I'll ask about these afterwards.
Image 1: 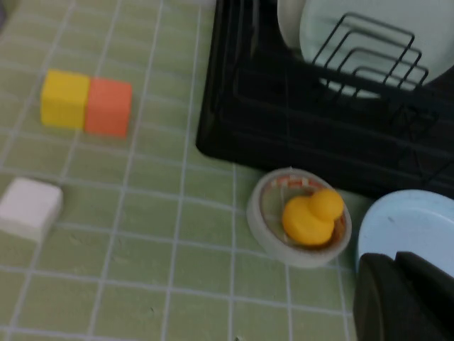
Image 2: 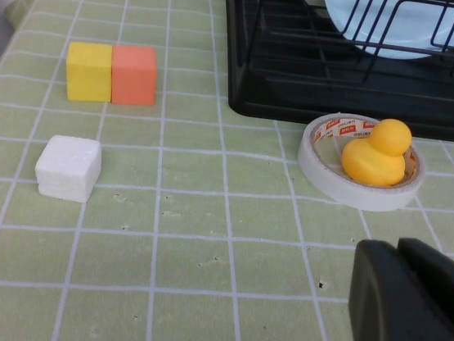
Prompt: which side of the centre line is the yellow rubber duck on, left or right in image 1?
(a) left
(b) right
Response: (b)

